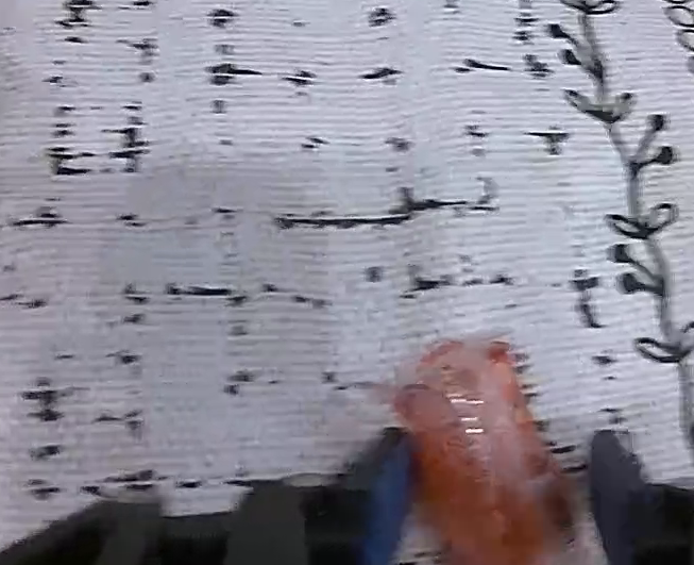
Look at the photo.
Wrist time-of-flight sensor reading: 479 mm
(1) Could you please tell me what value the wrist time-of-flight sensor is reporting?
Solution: The wrist time-of-flight sensor is reporting 479 mm.
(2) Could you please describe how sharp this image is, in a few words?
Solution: Rather blurry and grainy
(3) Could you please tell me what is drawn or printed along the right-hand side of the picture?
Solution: It is a dark vine pattern with leaves and small round buds.
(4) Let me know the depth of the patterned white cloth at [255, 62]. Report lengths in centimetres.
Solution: 19.3cm
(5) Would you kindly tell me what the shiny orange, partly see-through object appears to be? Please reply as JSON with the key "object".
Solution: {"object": "a small plastic packet or wrapper"}
